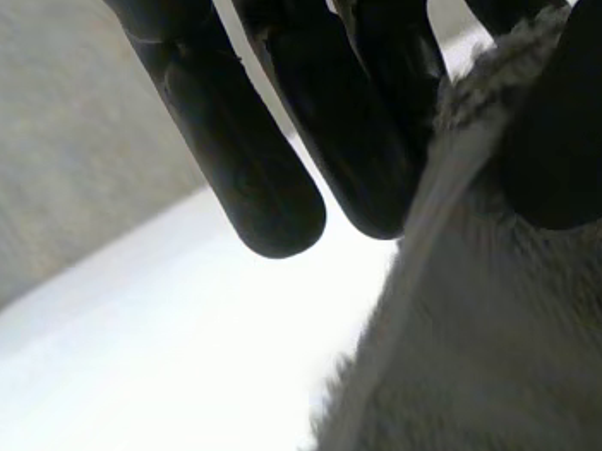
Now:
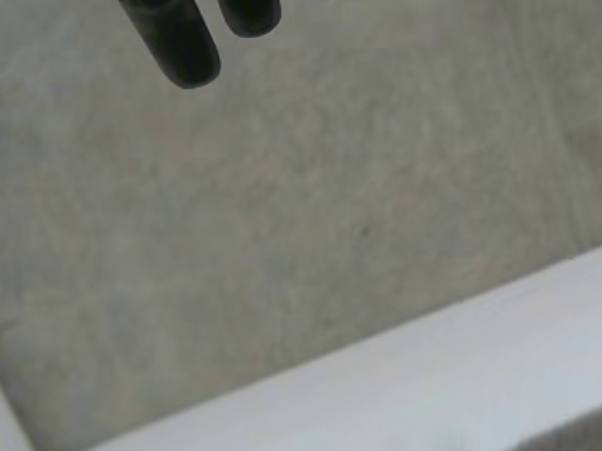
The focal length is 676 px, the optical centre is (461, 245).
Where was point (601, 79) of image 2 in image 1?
out of view
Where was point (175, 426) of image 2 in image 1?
[94, 263]
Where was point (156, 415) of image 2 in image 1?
[72, 259]
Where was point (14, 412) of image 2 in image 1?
out of view
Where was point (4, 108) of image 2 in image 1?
out of view
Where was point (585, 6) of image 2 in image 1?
out of view
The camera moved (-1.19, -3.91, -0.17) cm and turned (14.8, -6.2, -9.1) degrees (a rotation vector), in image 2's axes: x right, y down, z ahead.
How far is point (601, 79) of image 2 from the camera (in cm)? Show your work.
In image 1: out of view, so can't triangulate
Depth ≈ 66.9 cm
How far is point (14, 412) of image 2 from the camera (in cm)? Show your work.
In image 1: out of view, so can't triangulate
Depth ≈ 61.3 cm
